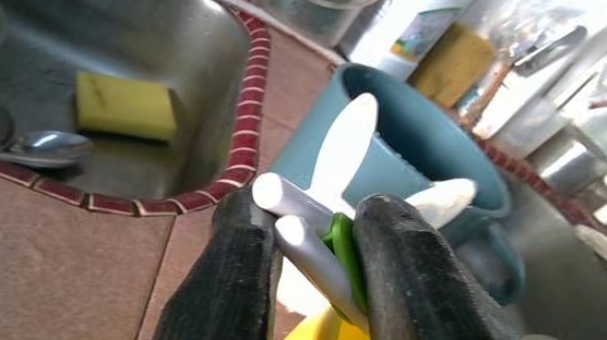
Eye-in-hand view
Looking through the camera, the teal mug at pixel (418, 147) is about 21.8 centimetres away.
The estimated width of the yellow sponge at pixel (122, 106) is 9.6 centimetres.
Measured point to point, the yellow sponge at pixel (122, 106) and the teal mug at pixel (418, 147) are 33.1 centimetres apart.
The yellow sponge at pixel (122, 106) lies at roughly 44.8 centimetres from the camera.
